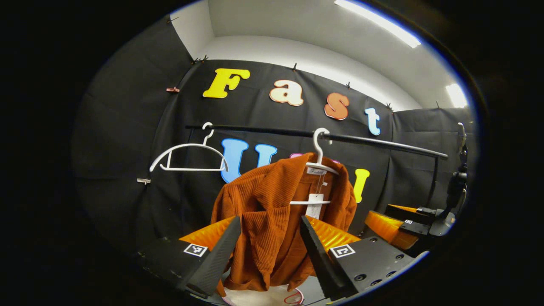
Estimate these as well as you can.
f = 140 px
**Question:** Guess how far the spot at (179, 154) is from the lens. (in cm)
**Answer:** 72 cm

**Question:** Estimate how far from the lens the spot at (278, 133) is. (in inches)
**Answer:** 13 in

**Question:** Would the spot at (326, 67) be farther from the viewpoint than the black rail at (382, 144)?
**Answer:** Yep

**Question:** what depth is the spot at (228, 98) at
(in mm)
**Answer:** 771 mm

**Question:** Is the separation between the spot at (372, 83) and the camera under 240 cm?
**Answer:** Yep

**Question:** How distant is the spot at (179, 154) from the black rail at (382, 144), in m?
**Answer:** 0.96 m

